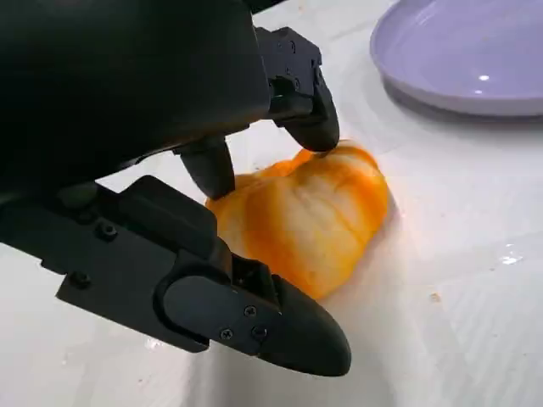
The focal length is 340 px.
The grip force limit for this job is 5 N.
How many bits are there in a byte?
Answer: A byte normally has eight bits.
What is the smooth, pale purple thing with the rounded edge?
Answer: It looks like a plate or shallow dish.
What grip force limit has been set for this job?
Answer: 5 N
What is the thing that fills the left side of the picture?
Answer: A black robotic hand
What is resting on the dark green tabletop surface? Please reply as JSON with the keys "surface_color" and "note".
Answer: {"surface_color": "white", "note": "The surface is white, not dark green; a lumpy orange and cream item is resting on it."}
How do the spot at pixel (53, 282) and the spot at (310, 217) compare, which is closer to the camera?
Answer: spot at (310, 217)
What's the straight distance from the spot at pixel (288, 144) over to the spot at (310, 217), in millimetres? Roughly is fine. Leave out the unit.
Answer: 122
